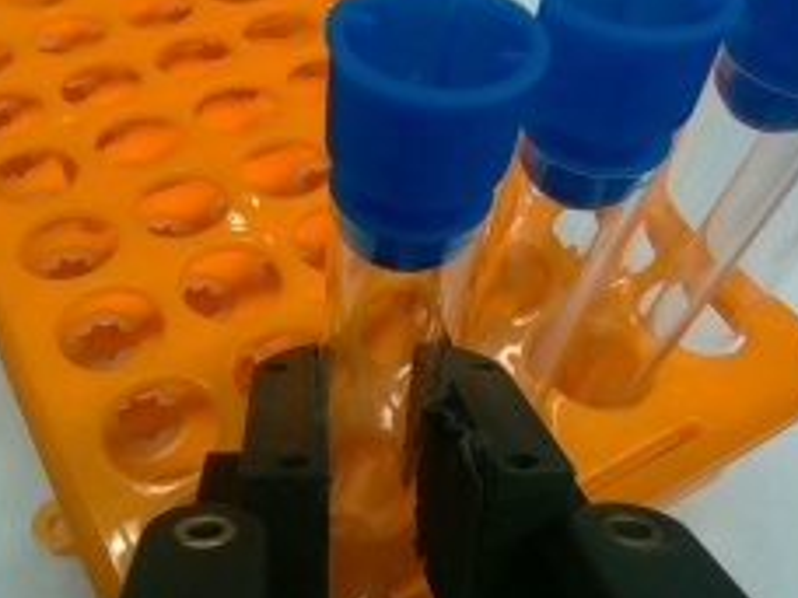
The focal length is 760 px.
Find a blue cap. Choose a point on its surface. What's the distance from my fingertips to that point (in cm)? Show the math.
Where the fingertips would meet: pixel (366, 440), depth: about 11.4 cm
Blue cap: pixel (456, 99), depth: about 4.5 cm
Ahead = object depth - fingertip depth = 4.5 - 11.4 = -6.9 cm
Right of the fingertips: about 0.0 cm
Down from the fingertips: about -2.5 cm
Distance = sqrt(ahead^2 + right^2 + down^2) = sqrt((-6.9)^2 + 0.0^2 + (-2.5)^2) = 7.3 cm
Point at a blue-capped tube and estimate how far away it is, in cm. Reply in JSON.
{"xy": [397, 110], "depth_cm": 4.6}
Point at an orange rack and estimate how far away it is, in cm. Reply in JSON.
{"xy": [113, 89], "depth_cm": 17.1}
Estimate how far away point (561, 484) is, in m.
0.074
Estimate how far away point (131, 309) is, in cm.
13.5
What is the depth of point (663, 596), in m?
0.063
